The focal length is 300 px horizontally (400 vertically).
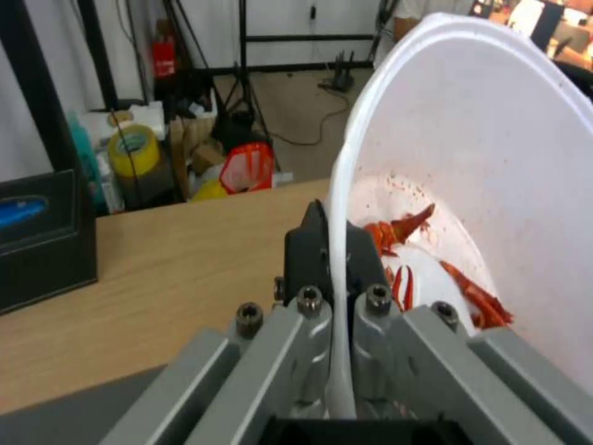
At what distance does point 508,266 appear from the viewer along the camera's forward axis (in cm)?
22.1

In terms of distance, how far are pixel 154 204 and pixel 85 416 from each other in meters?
0.541

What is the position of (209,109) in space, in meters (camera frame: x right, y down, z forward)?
(-0.606, -0.618, 2.146)

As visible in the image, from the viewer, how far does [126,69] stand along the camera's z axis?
1.497m

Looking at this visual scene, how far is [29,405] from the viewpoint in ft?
1.254

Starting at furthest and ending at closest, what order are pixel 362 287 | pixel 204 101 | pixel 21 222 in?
pixel 204 101
pixel 21 222
pixel 362 287

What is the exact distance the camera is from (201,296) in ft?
1.631

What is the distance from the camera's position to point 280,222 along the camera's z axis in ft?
2.006

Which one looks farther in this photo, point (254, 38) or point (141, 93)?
point (254, 38)

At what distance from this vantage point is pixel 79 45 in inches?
38.68

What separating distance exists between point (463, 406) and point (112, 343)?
0.491 metres

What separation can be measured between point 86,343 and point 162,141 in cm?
73.7

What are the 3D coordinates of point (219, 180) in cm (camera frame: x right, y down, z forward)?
(-37.2, -16.9, 150.7)

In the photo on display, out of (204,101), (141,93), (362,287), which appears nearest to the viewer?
(362,287)

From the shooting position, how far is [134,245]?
542 mm

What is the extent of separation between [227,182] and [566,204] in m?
1.494

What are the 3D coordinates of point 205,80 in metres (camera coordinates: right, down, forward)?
(-0.703, -0.863, 2.383)

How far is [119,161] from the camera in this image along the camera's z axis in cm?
80.6

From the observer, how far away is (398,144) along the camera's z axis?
0.212 m

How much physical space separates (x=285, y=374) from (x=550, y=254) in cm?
22.0

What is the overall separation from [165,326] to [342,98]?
9.054 ft

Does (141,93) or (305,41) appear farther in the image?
(305,41)

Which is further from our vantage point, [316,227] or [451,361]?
[316,227]
